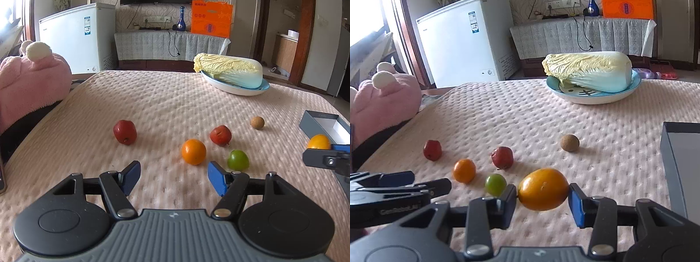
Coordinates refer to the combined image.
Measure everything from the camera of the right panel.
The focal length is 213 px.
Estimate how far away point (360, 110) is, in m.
0.37
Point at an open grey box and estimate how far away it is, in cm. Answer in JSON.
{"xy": [670, 161], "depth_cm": 20.2}
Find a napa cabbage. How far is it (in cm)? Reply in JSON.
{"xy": [587, 71], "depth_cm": 39.4}
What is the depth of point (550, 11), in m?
1.87
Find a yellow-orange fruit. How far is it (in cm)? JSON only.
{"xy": [543, 189], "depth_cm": 12.8}
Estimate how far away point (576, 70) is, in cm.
40.7
